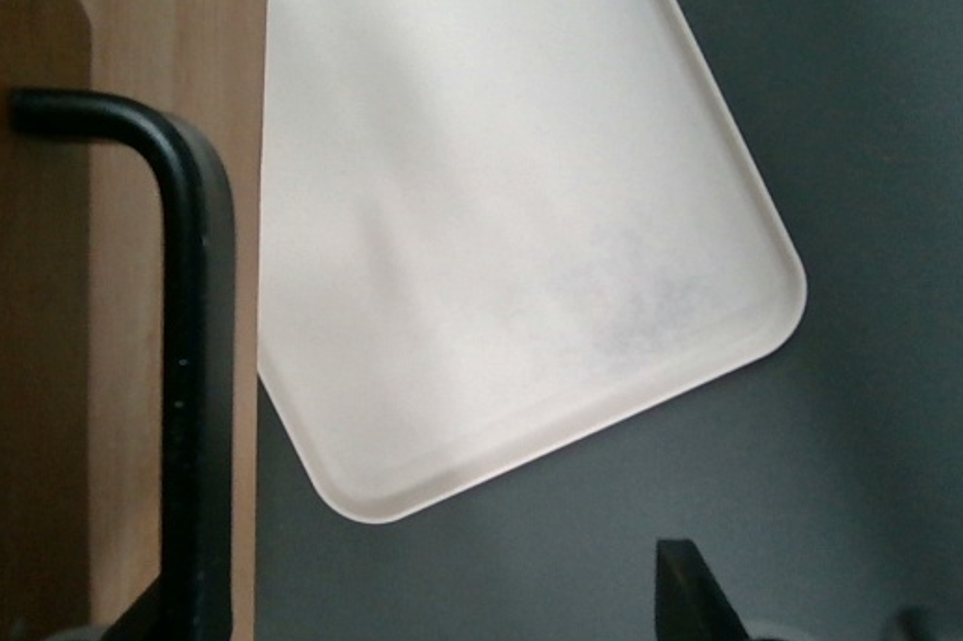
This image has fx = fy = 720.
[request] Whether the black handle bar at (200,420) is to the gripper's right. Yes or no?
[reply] No
